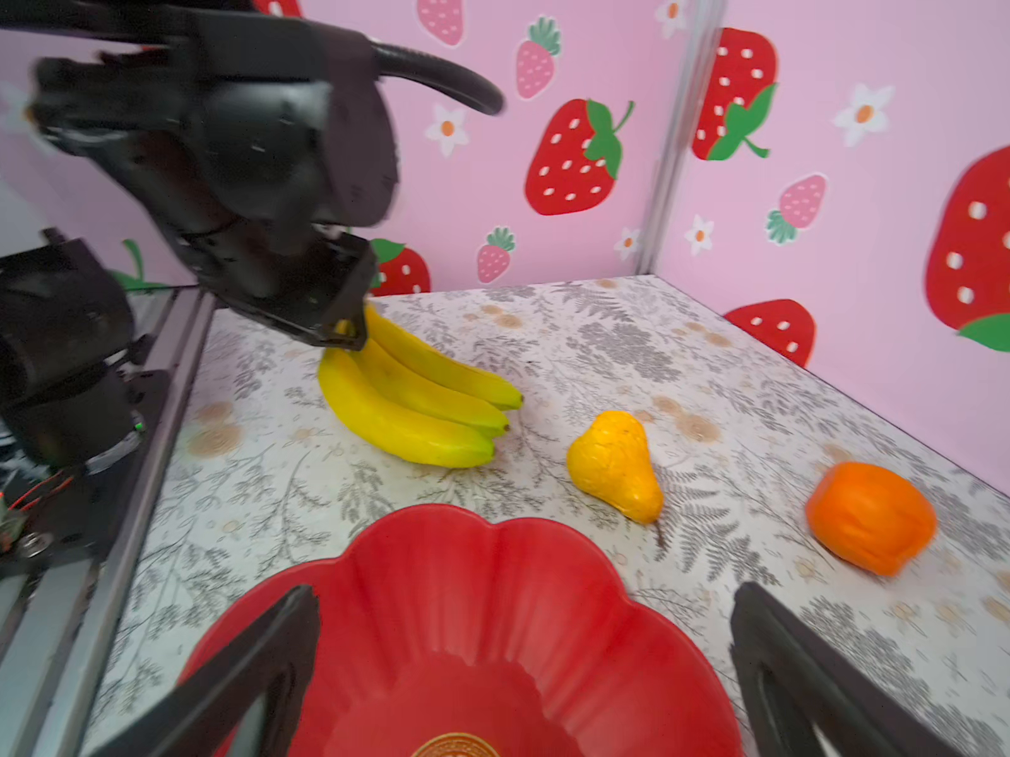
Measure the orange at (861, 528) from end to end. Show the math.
Actual size ≈ 6.9 cm
Opposite edges: (840, 557), (901, 477)
Size in the image = sqrt((901 - 840)^2 + (557 - 477)^2) = 101 px
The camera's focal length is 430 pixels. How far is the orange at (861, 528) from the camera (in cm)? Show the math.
Depth = focal length * actual size / size in the image = 430 * 6.9 / 101 = 29.4 cm
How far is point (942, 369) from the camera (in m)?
0.480
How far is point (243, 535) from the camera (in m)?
0.298
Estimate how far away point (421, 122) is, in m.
0.602
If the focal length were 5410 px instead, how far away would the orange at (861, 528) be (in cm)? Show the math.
Depth = focal length * actual size / size in the image = 5410 * 6.9 / 101 = 369.6 cm
